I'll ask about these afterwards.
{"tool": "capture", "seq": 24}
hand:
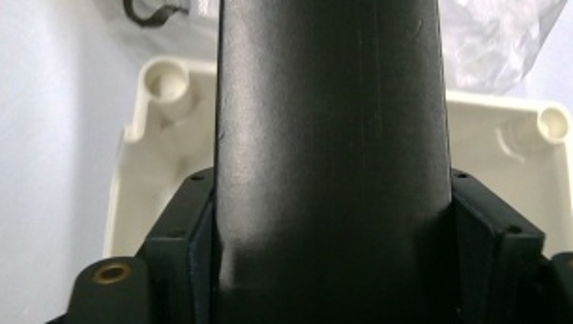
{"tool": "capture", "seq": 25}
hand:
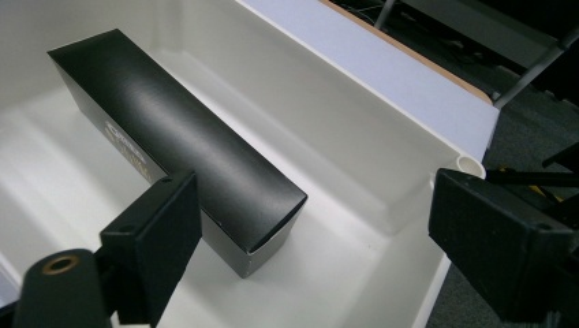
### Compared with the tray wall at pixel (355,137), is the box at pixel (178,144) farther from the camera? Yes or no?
no

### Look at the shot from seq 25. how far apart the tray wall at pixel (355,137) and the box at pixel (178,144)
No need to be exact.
128 millimetres

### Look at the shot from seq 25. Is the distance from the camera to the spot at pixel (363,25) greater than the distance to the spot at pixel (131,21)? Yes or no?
yes

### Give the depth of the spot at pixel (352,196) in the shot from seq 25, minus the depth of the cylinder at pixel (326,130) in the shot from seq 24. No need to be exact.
162 millimetres

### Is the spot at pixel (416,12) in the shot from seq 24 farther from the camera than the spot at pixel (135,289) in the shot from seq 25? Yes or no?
yes

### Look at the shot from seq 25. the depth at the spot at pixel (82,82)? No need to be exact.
182 millimetres

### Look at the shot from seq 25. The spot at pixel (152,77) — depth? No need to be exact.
195 millimetres

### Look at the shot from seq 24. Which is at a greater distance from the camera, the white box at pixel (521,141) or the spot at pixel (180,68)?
the white box at pixel (521,141)

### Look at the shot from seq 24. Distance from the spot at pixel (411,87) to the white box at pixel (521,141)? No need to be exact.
144 millimetres

